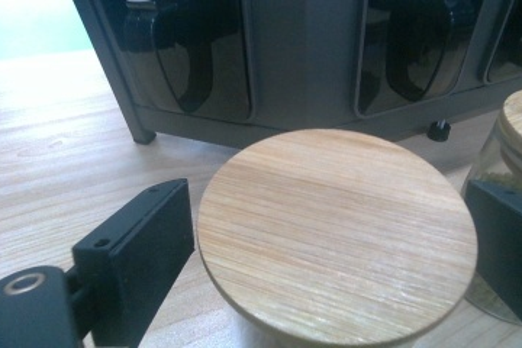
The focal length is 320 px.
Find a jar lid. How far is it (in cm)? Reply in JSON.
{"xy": [338, 234], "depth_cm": 7.2}
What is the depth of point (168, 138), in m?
0.244
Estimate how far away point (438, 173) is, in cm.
8.9
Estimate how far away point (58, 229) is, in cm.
17.8
